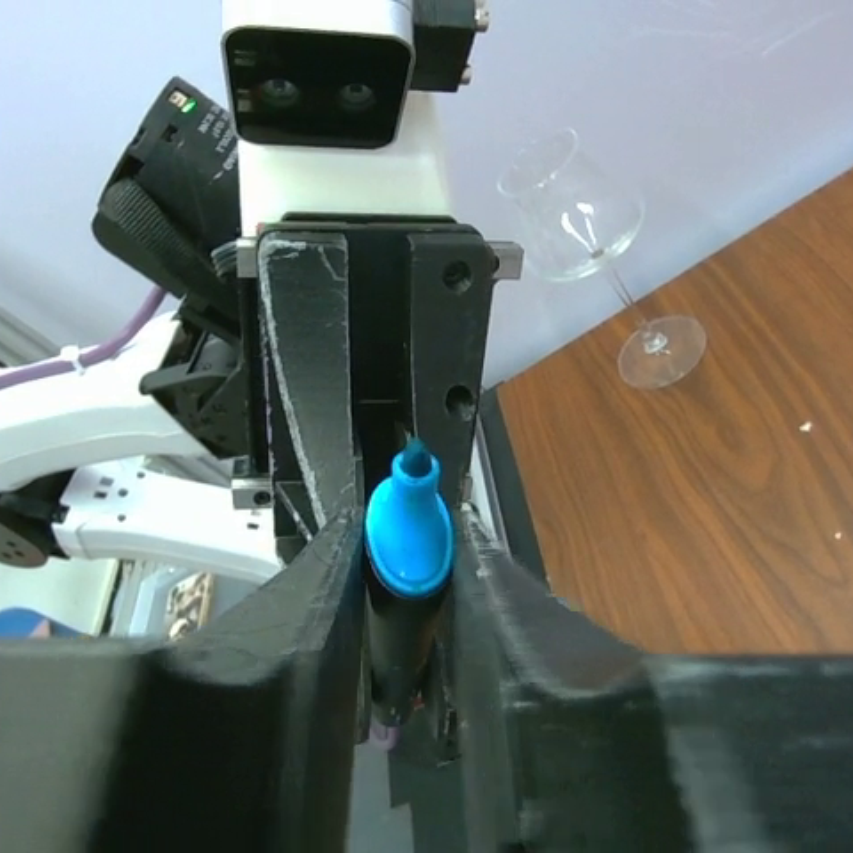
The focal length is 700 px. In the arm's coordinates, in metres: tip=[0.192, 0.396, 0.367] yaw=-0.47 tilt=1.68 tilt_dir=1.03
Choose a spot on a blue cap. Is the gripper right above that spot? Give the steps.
Blue cap: at (409, 534)
Spot straight below the gripper: below the image
Offset right in the image ≈ 0.012 m
Offset up in the image ≈ -0.019 m, ignoring height (the point only appears above the landing spot because of the viewpoint)
Image right, in the arm's axes = (cos(yaw), sin(yaw)) = (cos(-0.47), sin(-0.47)) = (0.892, -0.453)
Image up, in the arm's axes = (-sin(yaw), cos(yaw)) = (0.453, 0.892)
Move = offset right · image right + offset up · image up = 0.012 · (0.892, -0.453) + (-0.019) · (0.453, 0.892) = (0.002, -0.022) m
Goal = tip + move = (0.192, 0.396) + (0.002, -0.022) = (0.194, 0.374) m
Distance to move = √(0.002² + (-0.022)²) = 0.022 m
Lined up (within 0.02 m)? 0.022 ≥ 0.02, so no
